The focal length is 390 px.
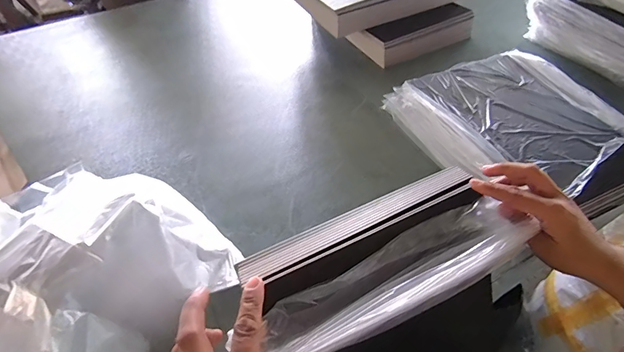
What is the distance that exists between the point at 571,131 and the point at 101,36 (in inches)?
45.40

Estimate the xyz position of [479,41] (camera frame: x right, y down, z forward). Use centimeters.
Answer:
(40.6, -32.5, 91.2)

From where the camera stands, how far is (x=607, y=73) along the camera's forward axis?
29.06 inches

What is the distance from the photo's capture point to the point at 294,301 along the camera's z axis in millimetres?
312

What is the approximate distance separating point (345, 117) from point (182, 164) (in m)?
0.312

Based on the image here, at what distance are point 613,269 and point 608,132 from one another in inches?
15.25

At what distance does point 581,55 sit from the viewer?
747 mm

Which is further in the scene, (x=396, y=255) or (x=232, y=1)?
(x=232, y=1)

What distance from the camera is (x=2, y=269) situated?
440 millimetres

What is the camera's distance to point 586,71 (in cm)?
80.5

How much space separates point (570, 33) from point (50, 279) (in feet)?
3.034

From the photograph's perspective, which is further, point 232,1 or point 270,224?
point 232,1

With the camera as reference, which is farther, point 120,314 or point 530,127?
point 530,127

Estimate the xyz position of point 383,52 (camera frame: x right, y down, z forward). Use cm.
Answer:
(15.7, -26.7, 83.7)

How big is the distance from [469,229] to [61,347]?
0.433 m

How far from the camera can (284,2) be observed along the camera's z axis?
3.624 feet

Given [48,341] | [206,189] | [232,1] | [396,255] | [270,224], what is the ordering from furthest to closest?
[232,1] → [206,189] → [270,224] → [48,341] → [396,255]

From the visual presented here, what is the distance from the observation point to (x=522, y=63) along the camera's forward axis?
75.7cm

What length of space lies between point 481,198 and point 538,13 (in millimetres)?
627

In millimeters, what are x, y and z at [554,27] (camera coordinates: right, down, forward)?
(501, -306, 762)

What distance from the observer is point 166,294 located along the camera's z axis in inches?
18.82

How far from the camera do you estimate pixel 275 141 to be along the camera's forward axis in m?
0.717

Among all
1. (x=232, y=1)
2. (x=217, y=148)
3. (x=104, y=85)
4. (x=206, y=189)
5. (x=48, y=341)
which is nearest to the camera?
(x=48, y=341)
